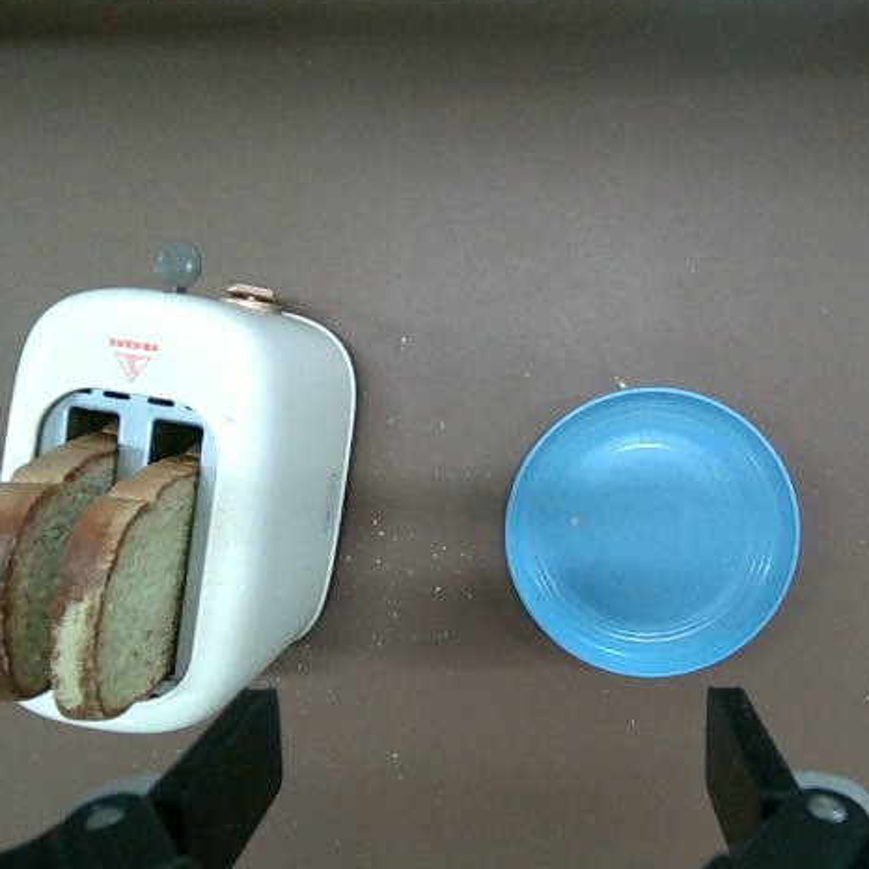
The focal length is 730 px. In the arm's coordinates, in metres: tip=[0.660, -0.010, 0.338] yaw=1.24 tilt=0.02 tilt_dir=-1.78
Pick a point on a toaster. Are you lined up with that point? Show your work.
Toaster: at (234, 375)
Where the gripper would land: (535, 477)
Gap right in the image ≈ -0.139 m
Gap up in the image ≈ 0.075 m
Image right, in the arm's axes = (cos(yaw), sin(yaw)) = (cos(1.24), sin(1.24)) = (0.325, 0.946)
Image up, in the arm's axes = (-sin(yaw), cos(yaw)) = (-0.946, 0.325)
Move = gap right · image right + gap up · image up = -0.139 · (0.325, 0.946) + 0.075 · (-0.946, 0.325) = (-0.116, -0.107) m
New position = tip + move = (0.660, -0.010) + (-0.116, -0.107) = (0.544, -0.117) m
Length of the move = √((-0.116)² + (-0.107)²) = 0.158 m
Lined up (within 0.02 m)? 0.158 ≥ 0.02, so no
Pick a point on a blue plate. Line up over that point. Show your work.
Blue plate: at (653, 515)
Where the gripper would land: (535, 477)
Gap right in the image ≈ 0.082 m
Gap up in the image ≈ -0.031 m
Image right, in the arm's axes = (cos(yaw), sin(yaw)) = (cos(1.24), sin(1.24)) = (0.325, 0.946)
Image up, in the arm's axes = (-sin(yaw), cos(yaw)) = (-0.946, 0.325)
Move = gap right · image right + gap up · image up = 0.082 · (0.325, 0.946) + (-0.031) · (-0.946, 0.325) = (0.056, 0.067) m
New position = tip + move = (0.660, -0.010) + (0.056, 0.067) = (0.716, 0.057) m
Length of the move = √(0.056² + 0.067²) = 0.087 m
Lined up before the move (within 0.02 m)? 0.087 ≥ 0.02, so no
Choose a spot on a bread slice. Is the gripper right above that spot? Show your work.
Bread slice: at (23, 519)
Where the gripper would land: (535, 477)
Gap right in the image ≈ -0.199 m
Gap up in the image ≈ 0.019 m, ignoring height (the point only appears below the landing spot because of the viewpoint)
Image right, in the arm's axes = (cos(yaw), sin(yaw)) = (cos(1.24), sin(1.24)) = (0.325, 0.946)
Image up, in the arm's axes = (-sin(yaw), cos(yaw)) = (-0.946, 0.325)
Move = gap right · image right + gap up · image up = -0.199 · (0.325, 0.946) + 0.019 · (-0.946, 0.325) = (-0.083, -0.182) m
New position = tip + move = (0.660, -0.010) + (-0.083, -0.182) = (0.577, -0.192) m
Length of the move = √((-0.083)² + (-0.182)²) = 0.200 m
Lined up (within 0.02 m)? 0.200 ≥ 0.02, so no
